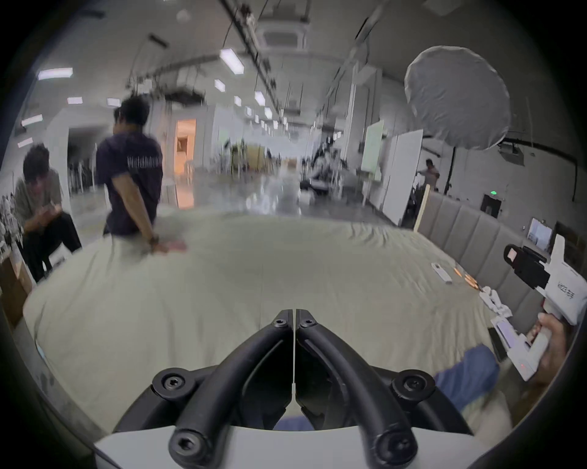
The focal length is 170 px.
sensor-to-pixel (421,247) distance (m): 0.88
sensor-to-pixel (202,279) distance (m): 0.46
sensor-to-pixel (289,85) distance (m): 5.37
